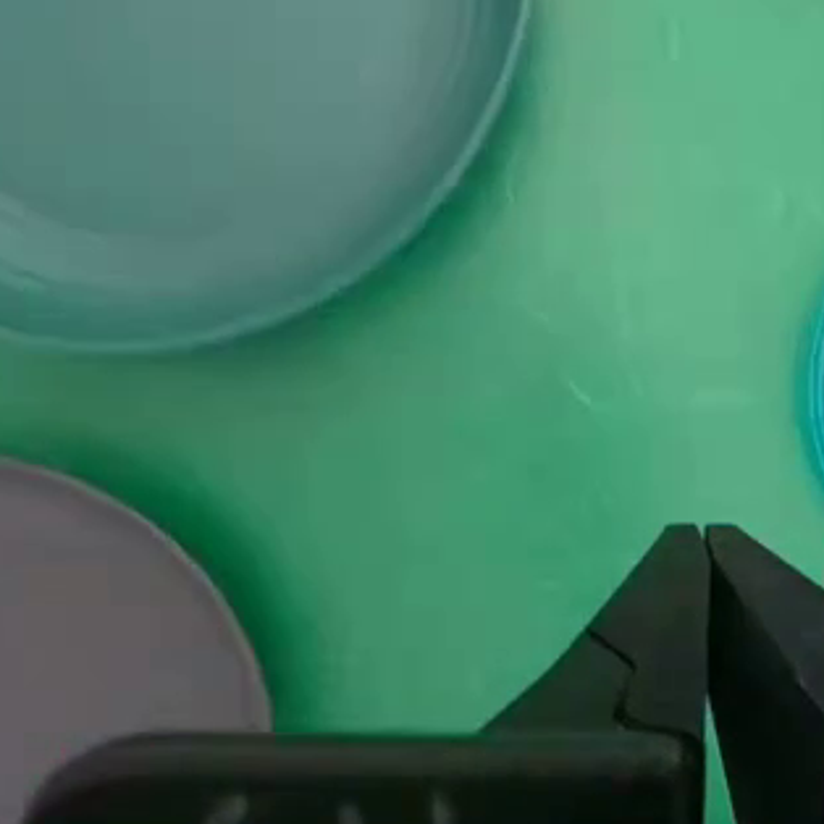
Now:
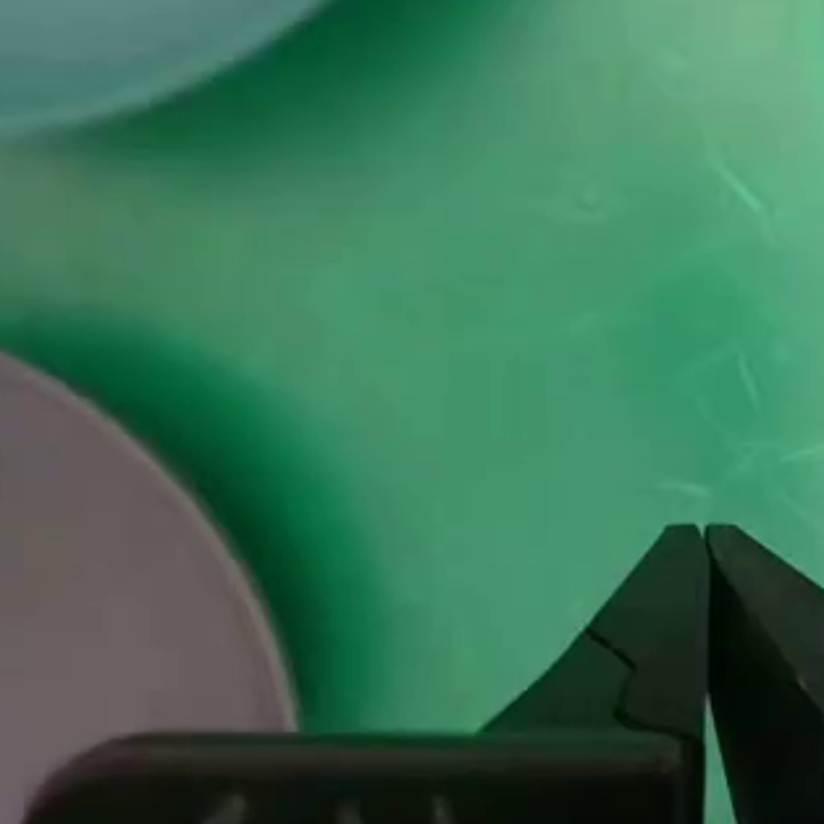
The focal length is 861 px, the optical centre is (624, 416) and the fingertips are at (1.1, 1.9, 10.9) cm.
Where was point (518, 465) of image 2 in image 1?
[436, 568]
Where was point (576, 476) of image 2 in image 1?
[475, 575]
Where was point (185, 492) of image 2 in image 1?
[197, 578]
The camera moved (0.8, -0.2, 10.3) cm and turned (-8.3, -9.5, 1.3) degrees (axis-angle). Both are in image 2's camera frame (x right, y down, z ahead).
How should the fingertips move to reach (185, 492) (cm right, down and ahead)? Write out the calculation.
Match in image 1: (197, 578)
Lens distortion: small
Corrected for the turn = (197, 578) rotated by (8.3, 9.5, -1.3) degrees = (370, 452)
Shift in x = 370 − 185 = 185 px
Pixels from centre = 370 − 624 = -254 px
Depth = (focal length × move right − pixels from centre × move ahead) / shift = (861 × 0.8 − (-254) × 10.3) / 185 = (688.8 − (-2616.2)) / 185 = 3305 / 185 = 17.9 cm
Right of the camera = (x − centre x) × depth / focal length = (185 − 624) × 17.9 / 861 = -9.1 cm
Down from the camera = (y − centre y) × depth / focal length = (492 − 416) × 17.9 / 861 = 1.6 cm
From the fingertips = (right, down, depth) − fingertips = (-9.1, 1.6, 17.9) − (1.1, 1.9, 10.9) = (-10.2, -0.3, 7.0) cm
Between the fingers? no
